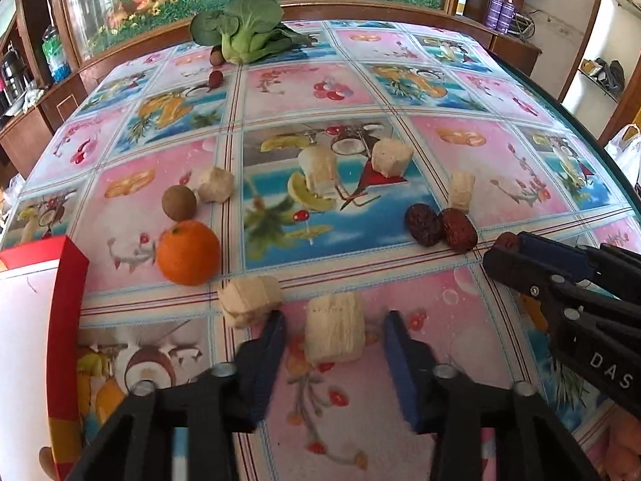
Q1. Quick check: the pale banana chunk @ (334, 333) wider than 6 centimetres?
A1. no

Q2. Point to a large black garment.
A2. not in frame

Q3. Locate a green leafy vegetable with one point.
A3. (244, 34)

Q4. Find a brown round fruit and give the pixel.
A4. (179, 203)

